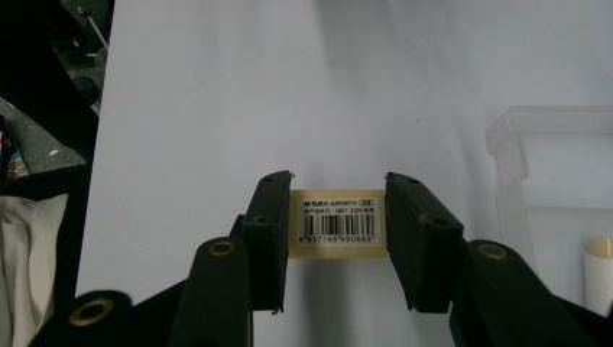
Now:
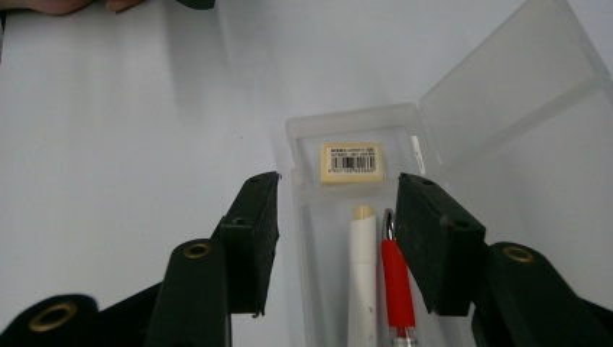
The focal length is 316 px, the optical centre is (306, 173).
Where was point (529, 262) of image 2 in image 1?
on the gripper
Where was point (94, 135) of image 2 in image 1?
[224, 93]
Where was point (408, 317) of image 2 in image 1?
out of view
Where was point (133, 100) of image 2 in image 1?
[272, 56]
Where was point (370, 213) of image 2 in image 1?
out of view
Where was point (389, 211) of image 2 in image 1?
out of view
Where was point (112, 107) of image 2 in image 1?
[245, 61]
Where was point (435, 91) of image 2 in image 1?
out of view
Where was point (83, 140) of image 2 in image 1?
[209, 98]
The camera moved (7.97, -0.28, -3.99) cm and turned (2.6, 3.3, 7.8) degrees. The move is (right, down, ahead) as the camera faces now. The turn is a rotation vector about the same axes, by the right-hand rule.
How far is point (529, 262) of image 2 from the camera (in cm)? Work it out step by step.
Match in image 1: it moves with the camera, so can't triangulate
Depth ≈ 6.2 cm
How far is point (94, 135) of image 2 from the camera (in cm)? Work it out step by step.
Match in image 1: (224, 93)
Lens distortion: small
With the camera's turn undone = (224, 93) rotated by (-2.6, -3.3, -7.8) degrees = (196, 120)
Parallax in x = 196 - 94 = 102 px
Pixels from centre = 196 - 306 = -110 px
Depth = (focal length × move right - pixels from centre × move ahead) / parallax = (316 × 7.97 - (-110) × (-3.99)) / 102 = (2518.52 - 438.9) / 102 = 2079.62 / 102 = 20.4 cm
